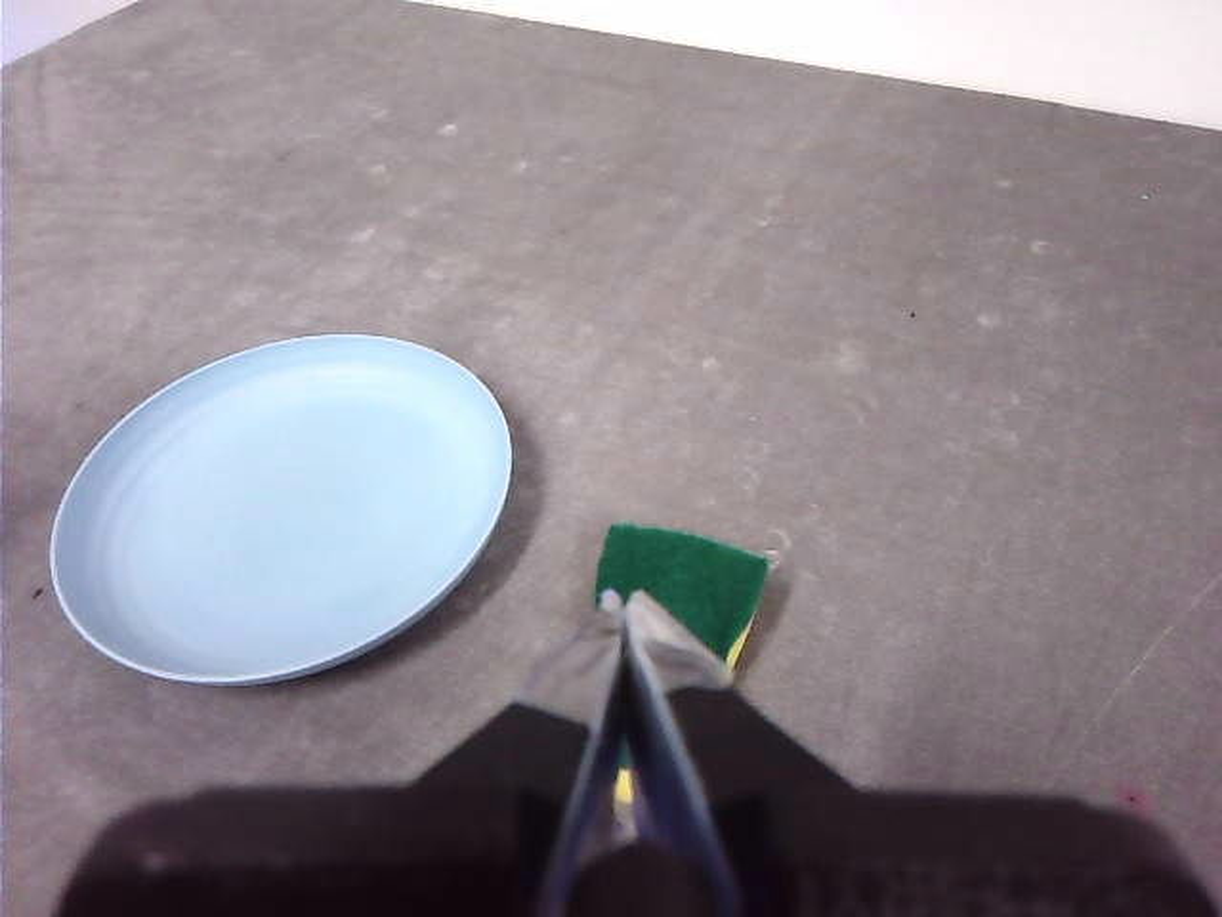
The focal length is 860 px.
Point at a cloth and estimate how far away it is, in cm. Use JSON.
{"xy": [684, 581], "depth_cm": 33.5}
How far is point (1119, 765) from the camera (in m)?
0.318
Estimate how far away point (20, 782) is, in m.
0.326
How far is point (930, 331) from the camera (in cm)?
48.3
